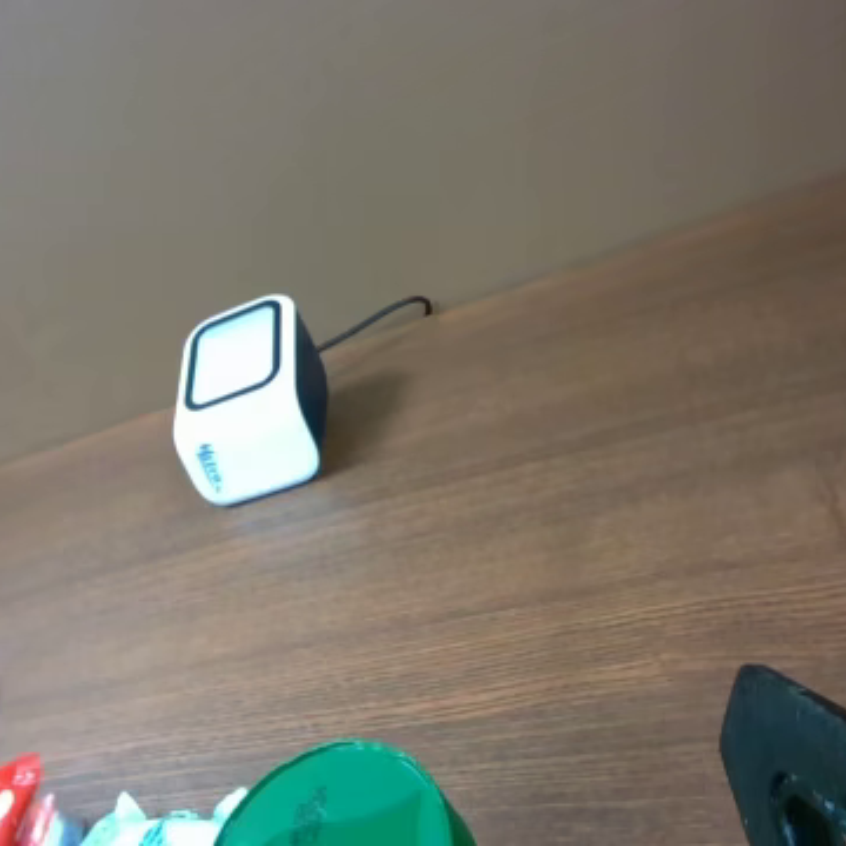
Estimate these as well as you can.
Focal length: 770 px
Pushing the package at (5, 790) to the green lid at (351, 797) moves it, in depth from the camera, closer
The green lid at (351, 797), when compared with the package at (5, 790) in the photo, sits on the right.
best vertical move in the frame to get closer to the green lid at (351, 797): down
